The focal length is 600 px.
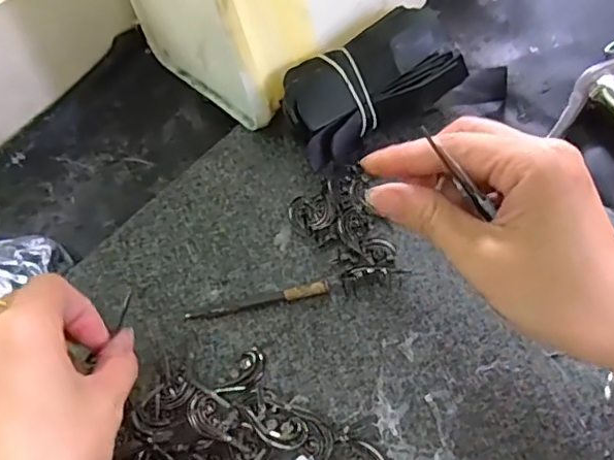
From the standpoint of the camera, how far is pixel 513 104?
416mm

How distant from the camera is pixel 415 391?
0.306 metres

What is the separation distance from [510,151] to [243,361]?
180 millimetres

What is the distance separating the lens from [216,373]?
0.322 meters

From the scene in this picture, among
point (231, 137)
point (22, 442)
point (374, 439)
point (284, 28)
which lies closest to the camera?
point (22, 442)

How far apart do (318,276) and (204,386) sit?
86 millimetres

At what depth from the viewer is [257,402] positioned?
30.7 centimetres

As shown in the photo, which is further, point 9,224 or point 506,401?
point 9,224

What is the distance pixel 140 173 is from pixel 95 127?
61 millimetres

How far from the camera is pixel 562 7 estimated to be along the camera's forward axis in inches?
17.98

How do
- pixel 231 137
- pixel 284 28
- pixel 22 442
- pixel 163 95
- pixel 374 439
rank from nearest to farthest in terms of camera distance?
pixel 22 442
pixel 374 439
pixel 284 28
pixel 231 137
pixel 163 95

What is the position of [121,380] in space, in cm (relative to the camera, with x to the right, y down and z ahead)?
(-8.2, 6.7, 26.9)

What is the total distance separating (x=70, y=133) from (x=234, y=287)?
0.633ft

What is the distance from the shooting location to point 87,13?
0.433 meters

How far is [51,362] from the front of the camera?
0.233 m

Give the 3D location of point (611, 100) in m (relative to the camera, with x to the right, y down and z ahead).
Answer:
(0.199, -0.084, 0.381)

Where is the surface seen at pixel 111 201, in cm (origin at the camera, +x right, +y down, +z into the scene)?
(-13.2, -1.9, 41.1)

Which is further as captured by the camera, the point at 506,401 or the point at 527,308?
the point at 506,401

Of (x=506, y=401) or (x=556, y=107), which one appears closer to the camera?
(x=506, y=401)

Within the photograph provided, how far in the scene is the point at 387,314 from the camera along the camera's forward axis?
328 millimetres

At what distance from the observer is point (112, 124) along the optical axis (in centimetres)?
45.1

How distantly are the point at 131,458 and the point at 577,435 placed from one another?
0.219 metres

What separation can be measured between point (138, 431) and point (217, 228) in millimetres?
125
